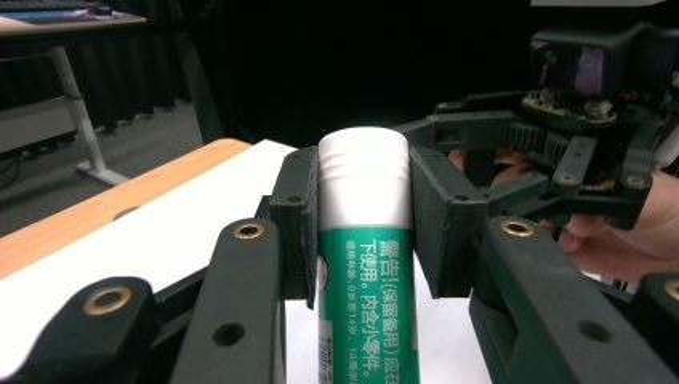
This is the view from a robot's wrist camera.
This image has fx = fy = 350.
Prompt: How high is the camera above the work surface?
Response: approx. 251 millimeters

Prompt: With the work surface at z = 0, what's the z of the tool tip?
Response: approx. 199 millimeters

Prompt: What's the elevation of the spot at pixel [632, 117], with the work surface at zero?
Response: approx. 203 millimeters

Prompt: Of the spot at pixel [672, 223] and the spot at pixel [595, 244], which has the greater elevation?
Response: the spot at pixel [672, 223]

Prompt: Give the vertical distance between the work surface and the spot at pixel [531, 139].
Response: approx. 184 millimeters

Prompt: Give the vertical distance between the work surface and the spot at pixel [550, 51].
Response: approx. 227 millimeters

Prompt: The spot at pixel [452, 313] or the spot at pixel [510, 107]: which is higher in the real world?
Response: the spot at pixel [510, 107]

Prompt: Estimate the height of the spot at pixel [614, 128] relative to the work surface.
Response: approx. 199 millimeters

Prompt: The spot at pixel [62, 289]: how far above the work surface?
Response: approx. 0 millimeters

